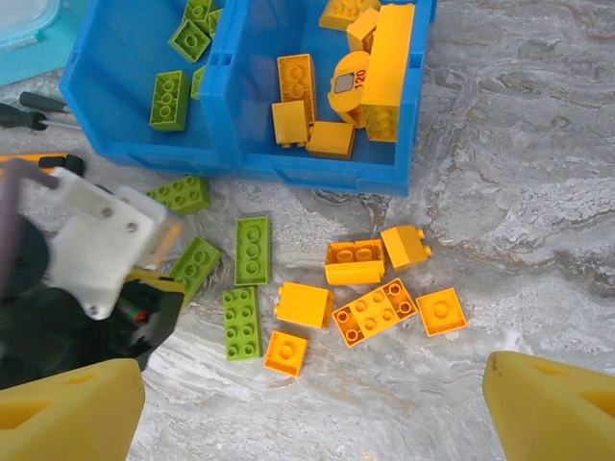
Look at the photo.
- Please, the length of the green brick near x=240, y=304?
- 6.4 cm
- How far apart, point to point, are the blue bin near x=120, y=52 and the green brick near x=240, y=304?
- 27.5 cm
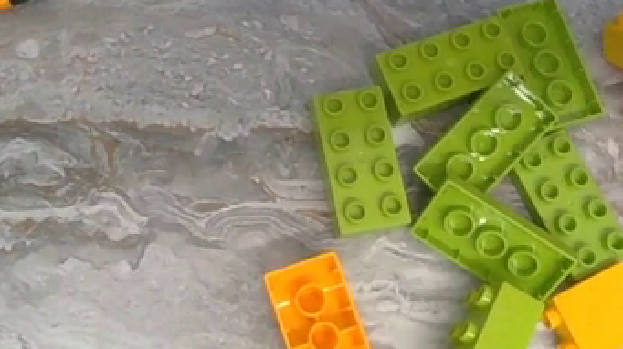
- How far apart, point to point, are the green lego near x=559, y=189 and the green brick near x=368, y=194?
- 8.9 cm
